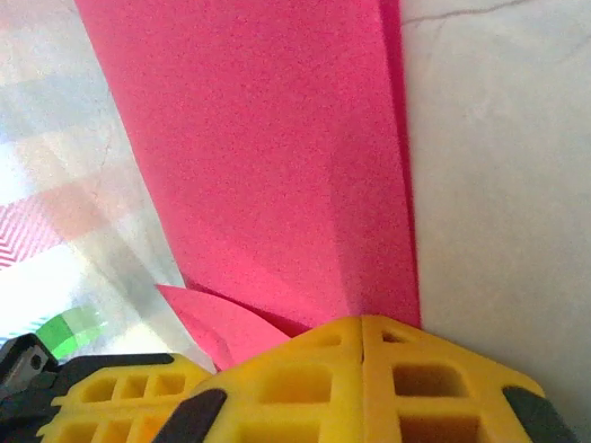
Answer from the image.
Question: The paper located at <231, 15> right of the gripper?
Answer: no

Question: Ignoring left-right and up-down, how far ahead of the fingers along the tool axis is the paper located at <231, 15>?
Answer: 13 mm ahead.

